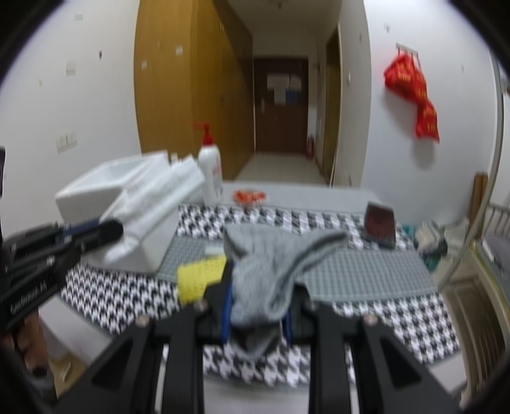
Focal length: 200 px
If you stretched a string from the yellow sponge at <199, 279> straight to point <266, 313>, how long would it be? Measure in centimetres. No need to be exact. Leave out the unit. 21
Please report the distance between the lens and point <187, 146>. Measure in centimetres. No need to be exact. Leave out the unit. 145
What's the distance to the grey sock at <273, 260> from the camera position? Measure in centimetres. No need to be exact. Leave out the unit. 10
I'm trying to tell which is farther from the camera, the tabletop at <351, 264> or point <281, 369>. tabletop at <351, 264>
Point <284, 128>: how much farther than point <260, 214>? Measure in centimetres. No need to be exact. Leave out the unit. 309
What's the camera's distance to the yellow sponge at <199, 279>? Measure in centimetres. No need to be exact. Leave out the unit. 26
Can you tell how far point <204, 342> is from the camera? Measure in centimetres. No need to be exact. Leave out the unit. 7
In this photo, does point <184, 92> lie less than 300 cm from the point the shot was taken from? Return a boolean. True
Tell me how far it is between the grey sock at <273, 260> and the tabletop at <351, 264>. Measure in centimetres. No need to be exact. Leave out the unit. 25
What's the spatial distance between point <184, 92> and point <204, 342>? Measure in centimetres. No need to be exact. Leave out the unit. 160
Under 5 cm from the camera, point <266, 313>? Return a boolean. False
